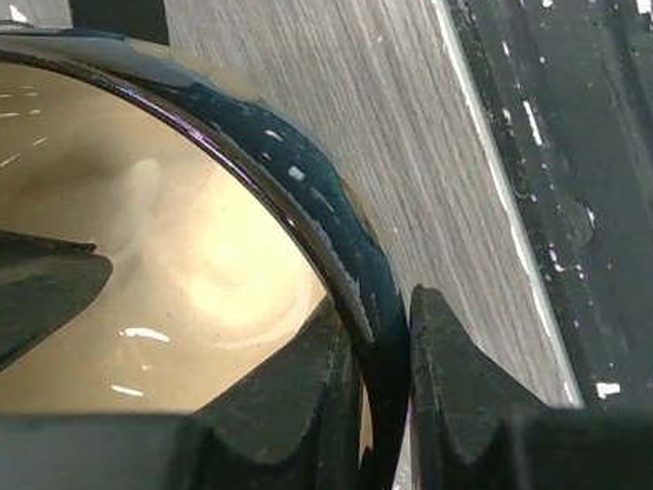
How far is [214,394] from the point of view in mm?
183

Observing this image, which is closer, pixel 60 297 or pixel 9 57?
pixel 9 57

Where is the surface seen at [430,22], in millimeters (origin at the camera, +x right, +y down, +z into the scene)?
(39, -82, 260)

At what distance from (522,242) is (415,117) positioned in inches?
2.49

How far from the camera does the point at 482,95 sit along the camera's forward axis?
0.260 m

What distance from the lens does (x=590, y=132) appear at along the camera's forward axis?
0.247m

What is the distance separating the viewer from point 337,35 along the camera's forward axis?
0.910 feet

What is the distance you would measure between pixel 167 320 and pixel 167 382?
0.051ft

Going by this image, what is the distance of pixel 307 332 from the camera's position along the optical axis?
0.112 meters

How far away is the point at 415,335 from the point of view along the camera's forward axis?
110 mm

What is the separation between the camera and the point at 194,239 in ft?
0.572

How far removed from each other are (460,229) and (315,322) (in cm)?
17.4

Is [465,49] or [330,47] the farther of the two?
[330,47]

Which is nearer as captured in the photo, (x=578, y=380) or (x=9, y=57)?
(x=9, y=57)

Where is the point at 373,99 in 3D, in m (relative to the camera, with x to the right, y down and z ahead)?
(0.019, -0.057, 0.279)

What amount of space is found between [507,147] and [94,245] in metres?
0.154

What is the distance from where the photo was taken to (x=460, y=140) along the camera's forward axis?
0.885 ft

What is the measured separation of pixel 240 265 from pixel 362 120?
12.8 cm

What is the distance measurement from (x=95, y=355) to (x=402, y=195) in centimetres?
14.3

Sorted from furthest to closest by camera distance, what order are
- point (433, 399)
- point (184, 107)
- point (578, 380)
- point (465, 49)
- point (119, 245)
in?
point (578, 380), point (465, 49), point (119, 245), point (184, 107), point (433, 399)

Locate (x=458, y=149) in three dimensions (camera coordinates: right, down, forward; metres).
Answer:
(0.051, -0.037, 0.271)

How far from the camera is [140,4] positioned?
26.9 centimetres

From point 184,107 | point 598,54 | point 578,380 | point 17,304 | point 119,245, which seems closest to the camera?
point 184,107
